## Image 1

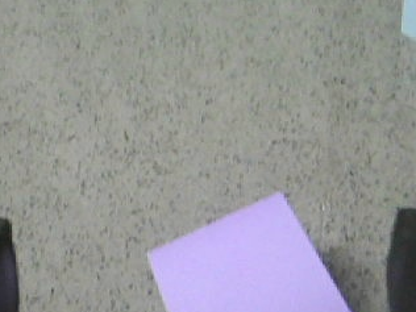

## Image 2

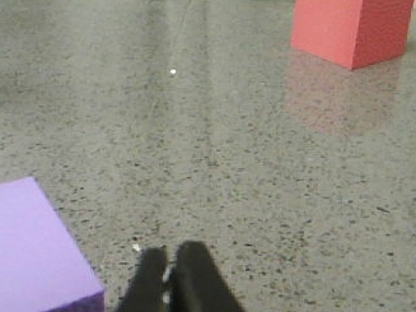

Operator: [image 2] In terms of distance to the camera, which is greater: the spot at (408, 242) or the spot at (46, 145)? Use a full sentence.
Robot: Of the spot at (408, 242) and the spot at (46, 145), the one farther from the camera is the spot at (46, 145).
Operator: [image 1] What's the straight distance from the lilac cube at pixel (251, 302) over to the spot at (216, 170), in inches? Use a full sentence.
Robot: The segment joining the lilac cube at pixel (251, 302) and the spot at (216, 170) has a length of 4.7 inches.
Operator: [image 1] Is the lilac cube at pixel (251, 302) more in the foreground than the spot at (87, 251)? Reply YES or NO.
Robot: YES.
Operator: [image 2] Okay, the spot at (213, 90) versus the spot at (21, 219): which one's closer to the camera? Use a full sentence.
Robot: In the depth comparison of the spot at (213, 90) and the spot at (21, 219), the closer one is the spot at (21, 219).
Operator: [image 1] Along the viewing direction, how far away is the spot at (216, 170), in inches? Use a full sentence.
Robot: The z-distance from the camera to the spot at (216, 170) is 14.0 inches.
